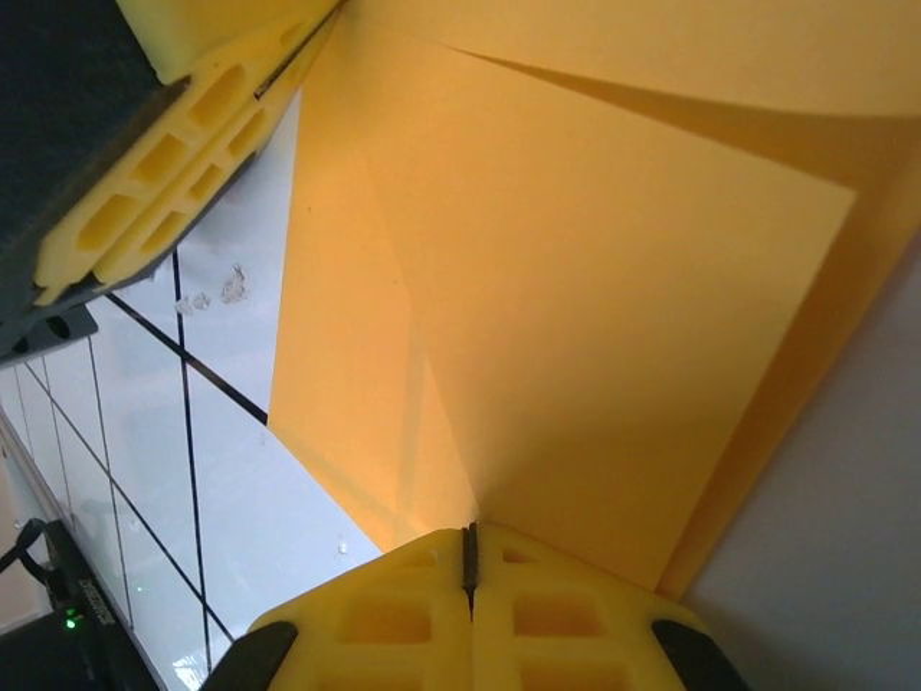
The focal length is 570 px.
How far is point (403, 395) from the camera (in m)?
0.101
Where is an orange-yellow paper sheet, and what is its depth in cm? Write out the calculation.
Location: (551, 272)
Edge pixels: (534, 535), (625, 87)
Apparent size = sqrt((625 - 534)^2 + (535 - 87)^2) = 457 px
True size: about 6.3 cm
Depth = focal length * true size / apparent size = 570 * 6.3 / 457 = 7.9 cm
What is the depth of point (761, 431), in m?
0.061
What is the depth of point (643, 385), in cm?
6.9
